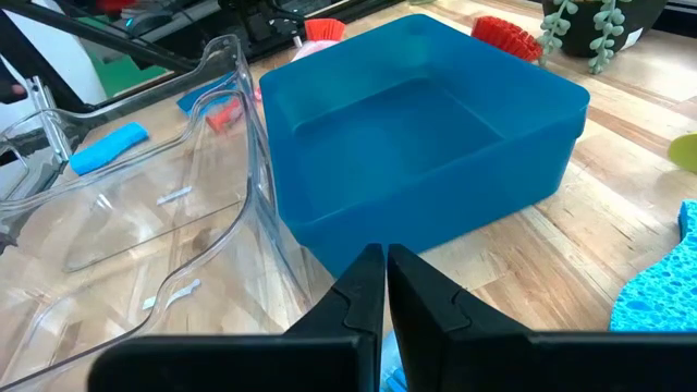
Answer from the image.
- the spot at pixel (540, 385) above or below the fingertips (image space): below
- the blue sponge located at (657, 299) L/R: right
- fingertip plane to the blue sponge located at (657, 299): 1.6 inches
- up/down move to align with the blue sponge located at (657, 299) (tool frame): 1.9 inches down
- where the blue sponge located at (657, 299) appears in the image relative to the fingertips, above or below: below
